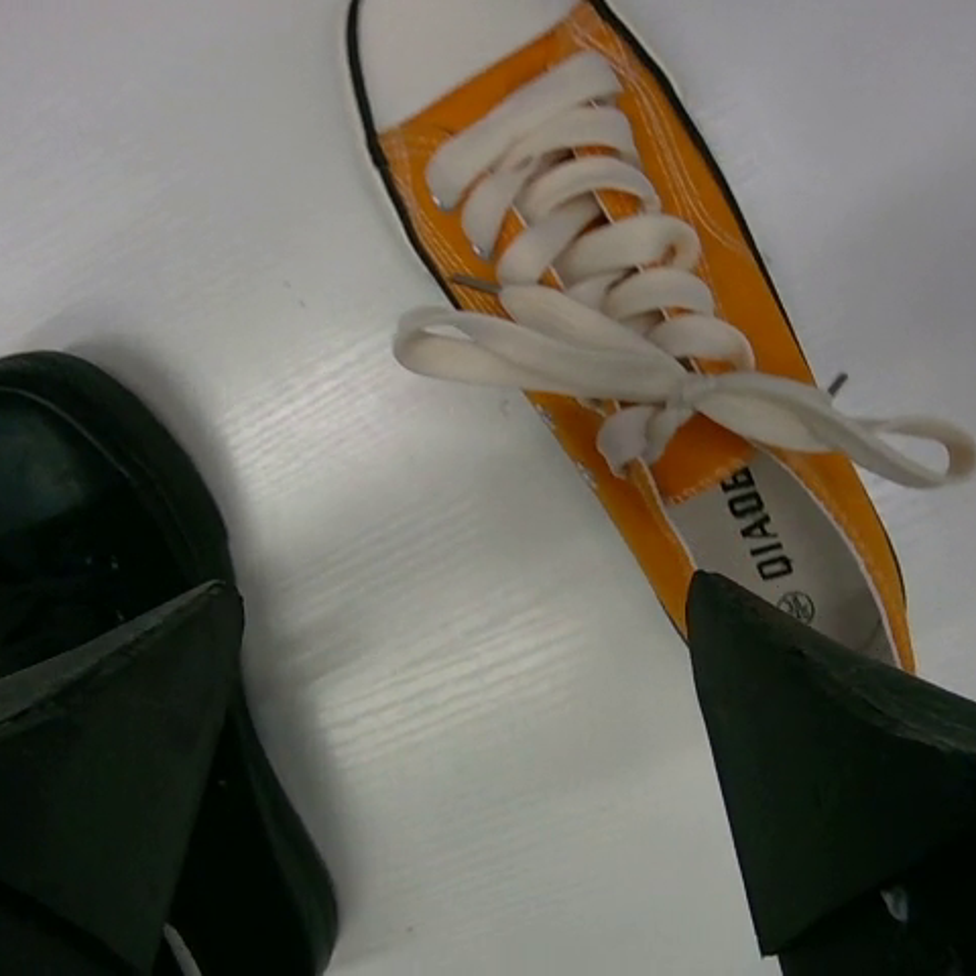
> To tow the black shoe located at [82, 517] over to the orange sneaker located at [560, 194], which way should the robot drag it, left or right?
Right
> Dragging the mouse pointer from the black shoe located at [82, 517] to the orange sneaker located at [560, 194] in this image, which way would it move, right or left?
Right
